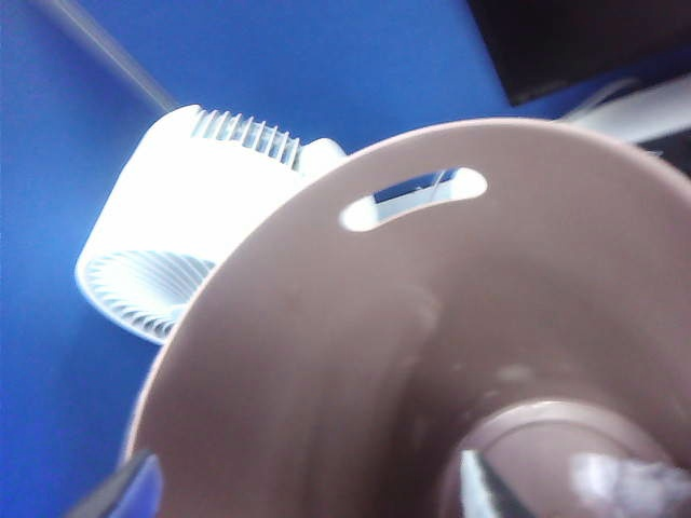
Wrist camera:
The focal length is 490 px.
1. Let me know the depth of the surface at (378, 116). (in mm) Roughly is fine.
538 millimetres from the camera.
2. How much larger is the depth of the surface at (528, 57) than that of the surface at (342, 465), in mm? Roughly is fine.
by 42 millimetres
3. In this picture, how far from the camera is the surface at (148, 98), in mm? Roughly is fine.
Roughly 540 millimetres from the viewpoint.
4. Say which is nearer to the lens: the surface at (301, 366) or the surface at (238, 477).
The surface at (238, 477) is nearer.
